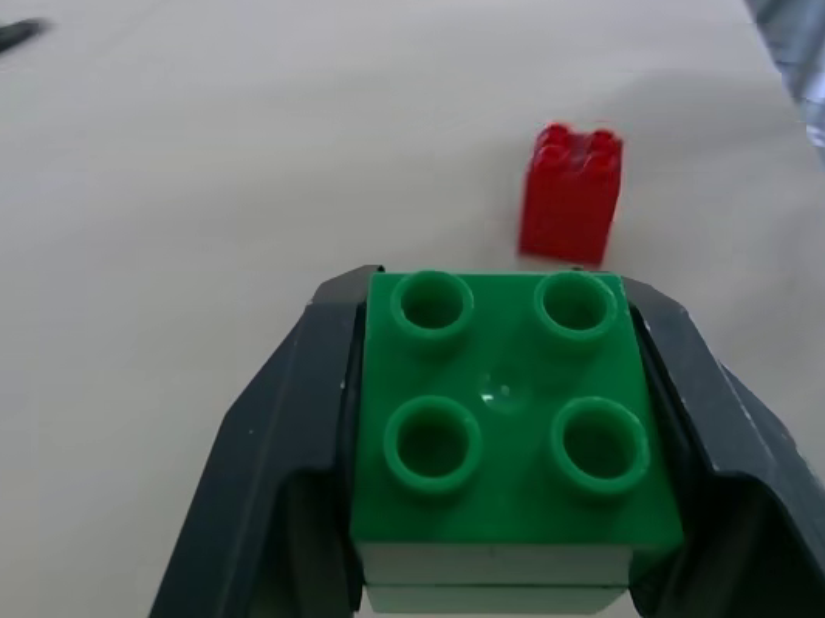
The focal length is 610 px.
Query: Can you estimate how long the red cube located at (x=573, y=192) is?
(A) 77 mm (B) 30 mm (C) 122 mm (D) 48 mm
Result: (D) 48 mm
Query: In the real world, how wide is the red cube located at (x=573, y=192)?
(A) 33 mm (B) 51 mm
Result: (A) 33 mm
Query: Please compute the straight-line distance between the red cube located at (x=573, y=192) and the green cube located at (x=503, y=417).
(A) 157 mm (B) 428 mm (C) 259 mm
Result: (A) 157 mm
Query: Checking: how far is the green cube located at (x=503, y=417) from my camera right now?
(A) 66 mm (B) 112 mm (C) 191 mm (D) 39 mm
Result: (A) 66 mm
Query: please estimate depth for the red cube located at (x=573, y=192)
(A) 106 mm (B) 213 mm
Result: (B) 213 mm
